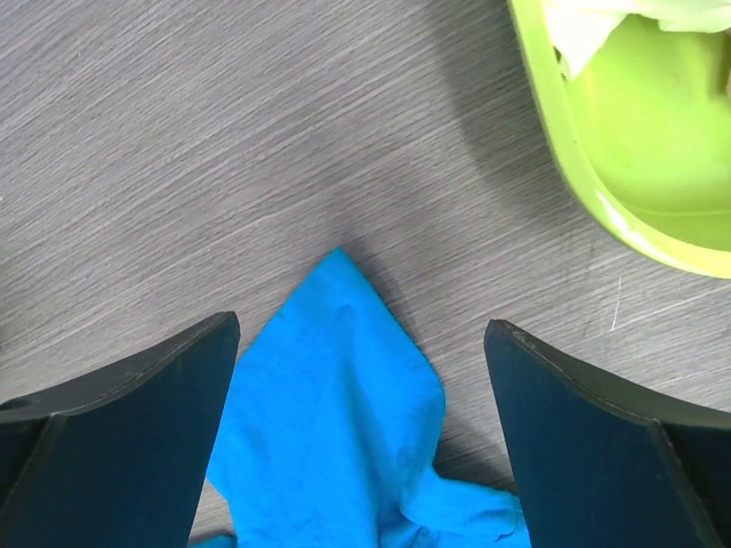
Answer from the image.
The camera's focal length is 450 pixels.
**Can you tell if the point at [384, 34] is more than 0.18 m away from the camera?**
yes

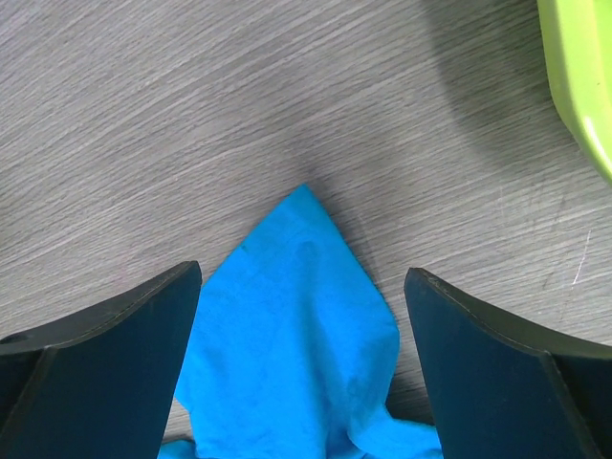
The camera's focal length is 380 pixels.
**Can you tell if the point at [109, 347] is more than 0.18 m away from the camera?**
no

